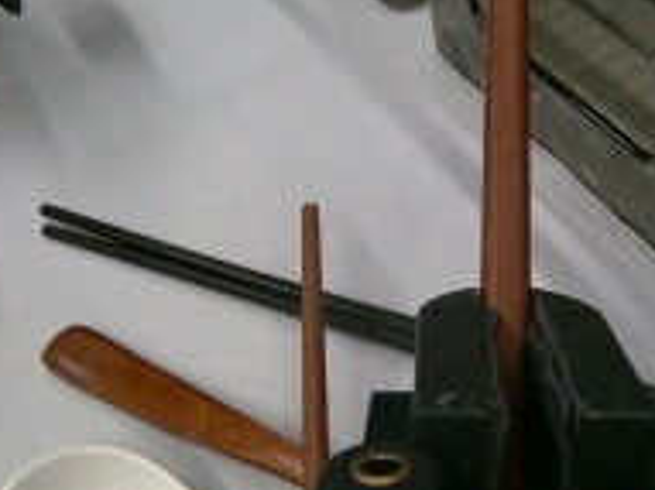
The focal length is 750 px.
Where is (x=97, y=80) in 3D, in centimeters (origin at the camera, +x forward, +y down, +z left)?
(31.1, -6.4, 8.8)

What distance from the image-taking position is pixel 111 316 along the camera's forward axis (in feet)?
0.775

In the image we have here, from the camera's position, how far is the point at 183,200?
25.9 cm

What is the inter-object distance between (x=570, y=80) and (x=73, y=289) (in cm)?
17.6

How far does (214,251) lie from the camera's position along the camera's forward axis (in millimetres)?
241

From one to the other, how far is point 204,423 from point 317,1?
0.187 m

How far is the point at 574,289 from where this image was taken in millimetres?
200

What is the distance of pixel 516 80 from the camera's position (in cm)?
10.4

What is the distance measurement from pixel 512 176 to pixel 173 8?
263 millimetres

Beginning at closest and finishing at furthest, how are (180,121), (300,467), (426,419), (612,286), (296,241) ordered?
(426,419) < (300,467) < (612,286) < (296,241) < (180,121)

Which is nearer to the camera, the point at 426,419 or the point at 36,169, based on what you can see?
the point at 426,419

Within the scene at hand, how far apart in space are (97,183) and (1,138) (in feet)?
0.181

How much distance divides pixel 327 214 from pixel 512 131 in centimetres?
14.0

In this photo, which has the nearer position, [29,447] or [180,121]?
[29,447]

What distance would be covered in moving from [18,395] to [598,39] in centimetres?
21.8

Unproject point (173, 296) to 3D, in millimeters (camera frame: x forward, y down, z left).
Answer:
(235, 16, 46)

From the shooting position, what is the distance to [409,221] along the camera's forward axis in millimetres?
229

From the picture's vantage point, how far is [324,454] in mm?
170

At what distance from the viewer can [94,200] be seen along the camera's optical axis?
0.270 m

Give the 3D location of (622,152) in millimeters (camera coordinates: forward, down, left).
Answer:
(190, -25, -78)

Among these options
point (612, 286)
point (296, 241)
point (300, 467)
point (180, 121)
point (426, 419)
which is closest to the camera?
point (426, 419)

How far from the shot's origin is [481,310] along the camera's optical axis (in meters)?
0.093

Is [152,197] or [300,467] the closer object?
[300,467]
